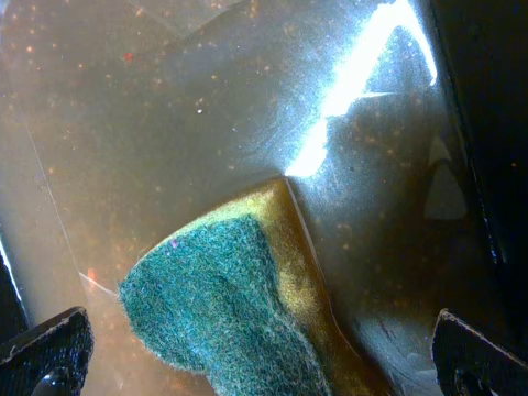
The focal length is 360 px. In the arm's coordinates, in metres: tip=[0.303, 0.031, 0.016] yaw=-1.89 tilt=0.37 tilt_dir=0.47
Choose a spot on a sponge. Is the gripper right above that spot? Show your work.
Sponge: at (226, 303)
Spot straight below the gripper: (268, 312)
Gap right in the picture ≈ -0.013 m
Gap up in the picture ≈ 0.001 m
Picture right, in the arm's axes = (cos(yaw), sin(yaw)) = (cos(-1.89), sin(-1.89)) = (-0.314, -0.949)
Picture up, in the arm's axes = (-sin(yaw), cos(yaw)) = (0.949, -0.314)
Move = gap right * picture right + gap up * picture up = -0.013 * (-0.314, -0.949) + 0.001 * (0.949, -0.314) = (0.005, 0.012) m
New position = tip + move = (0.303, 0.031) + (0.005, 0.012) = (0.308, 0.043) m
Length of the move = sqrt(0.005^2 + 0.012^2) = 0.013 m
Lined up (within 0.02 m)? 0.013 < 0.02, so yes
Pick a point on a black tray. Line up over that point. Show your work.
Black tray: at (506, 132)
Spot straight below the gripper: (268, 312)
Gap right in the picture ≈ 0.052 m
Gap up in the picture ≈ 0.051 m
Picture right, in the arm's axes = (cos(yaw), sin(yaw)) = (cos(-1.89), sin(-1.89)) = (-0.314, -0.949)
Picture up, in the arm's axes = (-sin(yaw), cos(yaw)) = (0.949, -0.314)
Move = gap right * picture right + gap up * picture up = 0.052 * (-0.314, -0.949) + 0.051 * (0.949, -0.314) = (0.032, -0.065) m
New position = tip + move = (0.303, 0.031) + (0.032, -0.065) = (0.335, -0.034) m
Length of the move = sqrt(0.032^2 + (-0.065)^2) = 0.072 m
Already lined up (within 0.02 m)? 0.072 >= 0.02, so no
